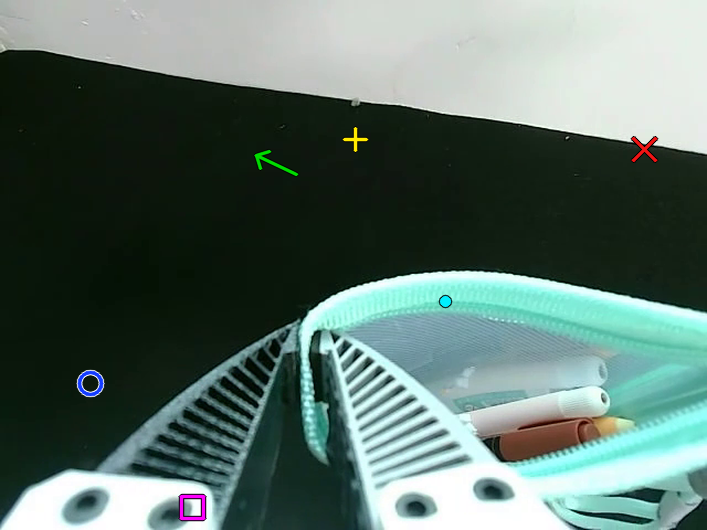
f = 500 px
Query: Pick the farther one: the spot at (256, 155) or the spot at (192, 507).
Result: the spot at (256, 155)
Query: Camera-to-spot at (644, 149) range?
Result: 0.364m
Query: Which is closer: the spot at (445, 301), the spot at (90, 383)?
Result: the spot at (445, 301)
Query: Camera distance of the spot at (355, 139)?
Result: 0.360m
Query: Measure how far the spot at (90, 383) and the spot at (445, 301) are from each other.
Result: 0.251m
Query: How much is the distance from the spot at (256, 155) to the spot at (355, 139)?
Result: 0.071m
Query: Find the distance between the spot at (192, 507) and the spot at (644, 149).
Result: 0.393m
